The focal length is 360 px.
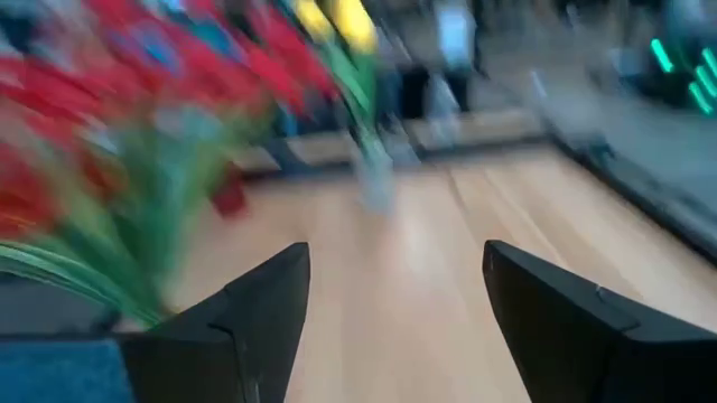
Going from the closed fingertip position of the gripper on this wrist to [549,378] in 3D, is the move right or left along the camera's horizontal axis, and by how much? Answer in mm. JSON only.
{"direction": "right", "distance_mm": 30}

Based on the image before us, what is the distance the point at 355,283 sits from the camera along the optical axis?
1.535ft

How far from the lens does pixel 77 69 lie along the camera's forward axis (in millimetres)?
187

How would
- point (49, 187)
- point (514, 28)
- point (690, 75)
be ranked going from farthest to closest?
point (514, 28), point (690, 75), point (49, 187)

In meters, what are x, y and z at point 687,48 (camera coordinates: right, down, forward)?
(2.512, -1.141, 2.754)

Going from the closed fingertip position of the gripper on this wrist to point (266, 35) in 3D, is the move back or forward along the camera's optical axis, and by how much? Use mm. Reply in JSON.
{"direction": "forward", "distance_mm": 92}

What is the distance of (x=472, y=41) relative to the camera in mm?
4642

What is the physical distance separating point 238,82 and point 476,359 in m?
0.330

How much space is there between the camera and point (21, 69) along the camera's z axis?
17.8 centimetres

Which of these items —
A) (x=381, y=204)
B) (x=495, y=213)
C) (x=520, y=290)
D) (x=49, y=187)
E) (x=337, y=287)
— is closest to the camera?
(x=520, y=290)

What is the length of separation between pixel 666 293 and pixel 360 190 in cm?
42.2

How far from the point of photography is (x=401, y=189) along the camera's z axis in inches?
25.89

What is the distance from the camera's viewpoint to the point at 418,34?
476.5 centimetres

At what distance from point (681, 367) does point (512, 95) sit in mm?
3950

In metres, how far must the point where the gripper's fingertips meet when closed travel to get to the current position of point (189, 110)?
0.153

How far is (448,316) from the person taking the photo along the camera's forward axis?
0.407m

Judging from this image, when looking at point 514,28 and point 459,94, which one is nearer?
point 459,94

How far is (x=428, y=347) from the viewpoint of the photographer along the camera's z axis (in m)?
0.376

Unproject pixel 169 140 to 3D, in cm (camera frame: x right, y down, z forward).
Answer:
(-11.0, -3.4, 21.3)

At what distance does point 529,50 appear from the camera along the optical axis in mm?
4927

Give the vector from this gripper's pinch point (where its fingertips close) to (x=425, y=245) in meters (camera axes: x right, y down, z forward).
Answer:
(0.086, 0.047, 0.405)

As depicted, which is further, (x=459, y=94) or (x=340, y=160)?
(x=459, y=94)

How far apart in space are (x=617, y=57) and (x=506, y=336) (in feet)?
15.030

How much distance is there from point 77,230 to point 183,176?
2.41 inches

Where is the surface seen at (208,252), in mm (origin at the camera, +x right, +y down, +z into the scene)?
(-231, 83, 567)

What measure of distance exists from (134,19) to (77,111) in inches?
2.29

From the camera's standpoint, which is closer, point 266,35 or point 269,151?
point 266,35
